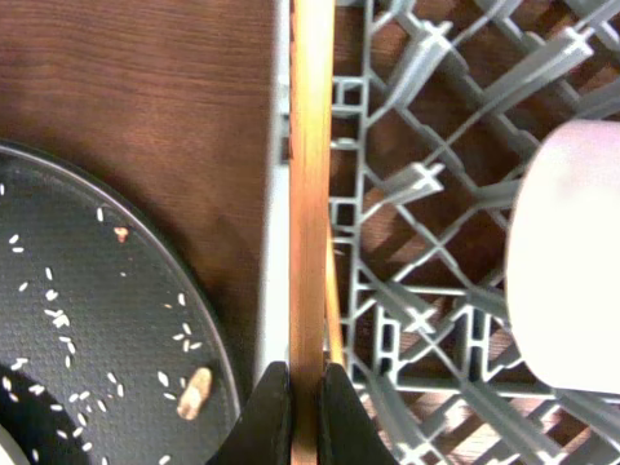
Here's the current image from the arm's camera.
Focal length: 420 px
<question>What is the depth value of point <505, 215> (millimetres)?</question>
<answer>241 millimetres</answer>
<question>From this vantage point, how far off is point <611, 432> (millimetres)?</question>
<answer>201 millimetres</answer>
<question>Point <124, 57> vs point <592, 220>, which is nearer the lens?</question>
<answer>Point <592, 220></answer>
